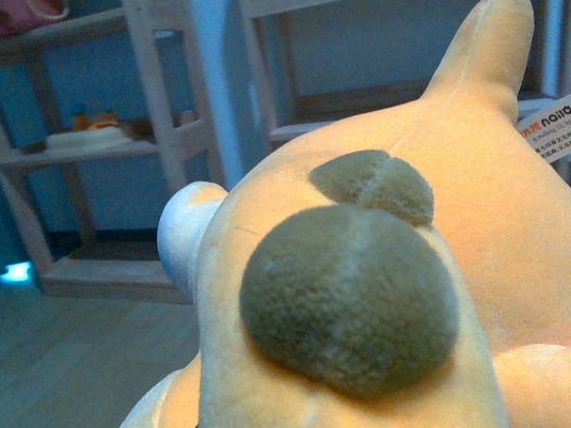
Between the spot at pixel (289, 369) and the spot at pixel (439, 186), the more distant from the lens is the spot at pixel (439, 186).
The distance between the lens and the spot at pixel (528, 331) is 108 millimeters.
From the viewpoint of this photo, the spot at pixel (552, 236) is 118 millimeters away.
Of the spot at pixel (335, 386) and the spot at pixel (460, 139), the more distant from the viewpoint is the spot at pixel (460, 139).
From the spot at pixel (289, 369) to the spot at pixel (439, 186) it is 75 millimeters.
